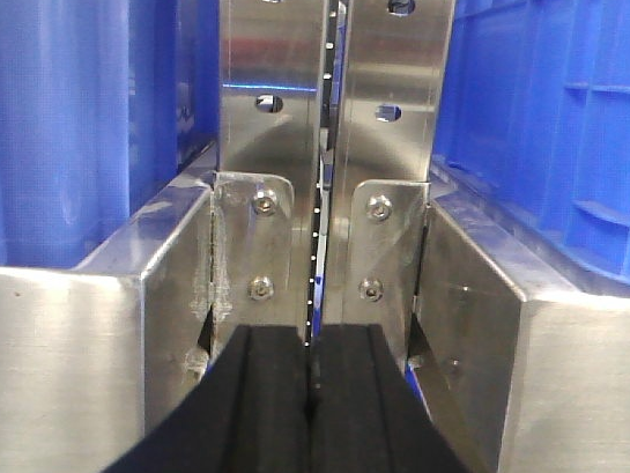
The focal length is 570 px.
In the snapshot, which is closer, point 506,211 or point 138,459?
point 138,459

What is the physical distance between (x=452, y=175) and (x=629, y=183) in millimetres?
188

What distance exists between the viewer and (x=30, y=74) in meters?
0.198

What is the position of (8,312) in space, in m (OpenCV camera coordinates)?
(-0.095, 0.024, 0.178)

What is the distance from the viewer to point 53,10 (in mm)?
193

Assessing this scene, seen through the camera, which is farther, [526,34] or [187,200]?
[526,34]

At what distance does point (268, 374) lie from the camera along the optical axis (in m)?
0.096

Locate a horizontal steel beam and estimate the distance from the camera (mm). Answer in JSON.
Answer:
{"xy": [45, 377], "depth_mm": 175}

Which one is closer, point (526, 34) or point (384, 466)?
point (384, 466)

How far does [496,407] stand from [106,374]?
133 mm

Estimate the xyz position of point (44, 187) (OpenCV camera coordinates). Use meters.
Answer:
(-0.101, -0.018, 0.210)

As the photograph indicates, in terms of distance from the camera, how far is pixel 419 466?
75 mm

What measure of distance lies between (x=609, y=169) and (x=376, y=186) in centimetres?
10.6

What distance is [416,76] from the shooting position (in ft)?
0.897

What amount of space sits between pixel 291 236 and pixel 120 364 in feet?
0.444

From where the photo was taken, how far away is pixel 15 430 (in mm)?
177

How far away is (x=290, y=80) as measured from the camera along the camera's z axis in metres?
0.260

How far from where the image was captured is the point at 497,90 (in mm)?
398
